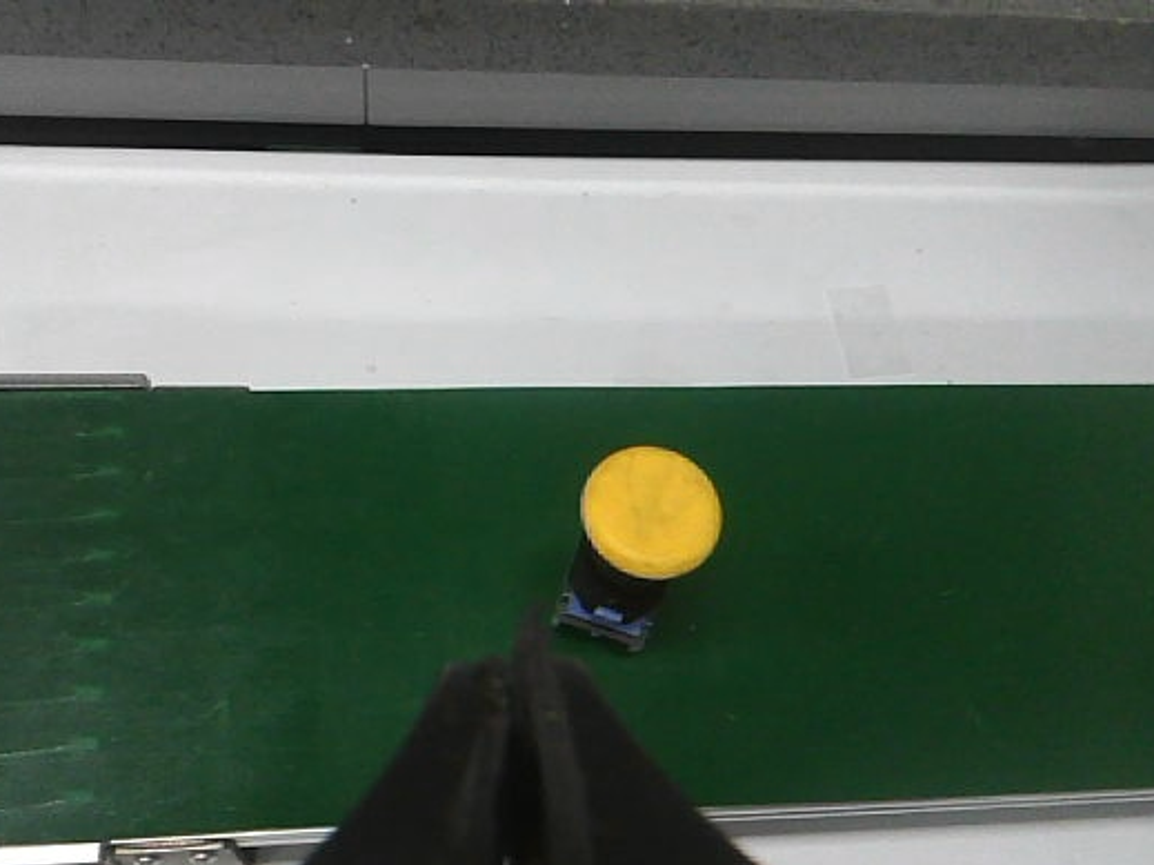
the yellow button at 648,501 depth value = 0.30 m
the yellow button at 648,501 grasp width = 0.04 m
